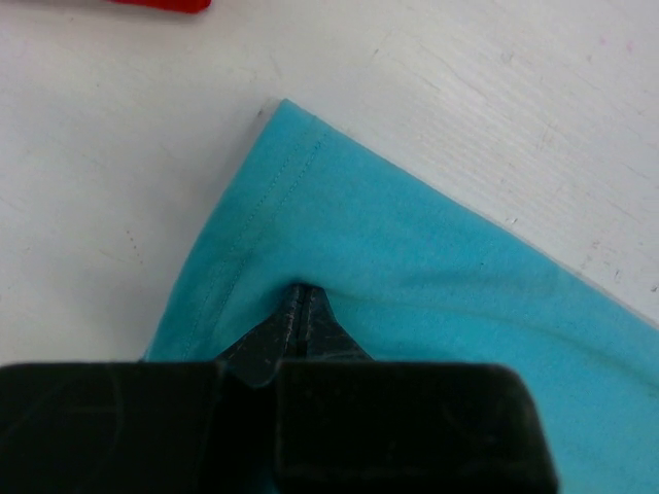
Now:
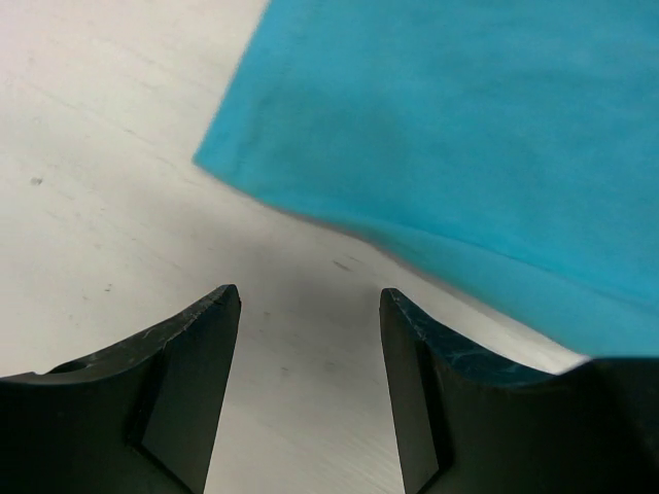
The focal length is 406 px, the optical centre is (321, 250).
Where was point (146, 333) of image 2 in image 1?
on the gripper
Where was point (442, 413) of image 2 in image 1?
on the gripper
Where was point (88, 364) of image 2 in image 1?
on the gripper
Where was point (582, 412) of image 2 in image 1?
on the gripper
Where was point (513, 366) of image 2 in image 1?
on the gripper
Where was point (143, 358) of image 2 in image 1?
on the gripper
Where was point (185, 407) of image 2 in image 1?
on the gripper
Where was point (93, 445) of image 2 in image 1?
on the gripper
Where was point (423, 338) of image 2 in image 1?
on the gripper
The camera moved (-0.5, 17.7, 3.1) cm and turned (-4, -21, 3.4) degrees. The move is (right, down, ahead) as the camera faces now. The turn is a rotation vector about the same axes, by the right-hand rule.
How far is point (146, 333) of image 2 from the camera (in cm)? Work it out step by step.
In image 1: it moves with the camera, so can't triangulate
Depth by eye ≈ 9.9 cm
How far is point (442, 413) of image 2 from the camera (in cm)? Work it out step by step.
In image 1: it moves with the camera, so can't triangulate
Depth by eye ≈ 7.1 cm
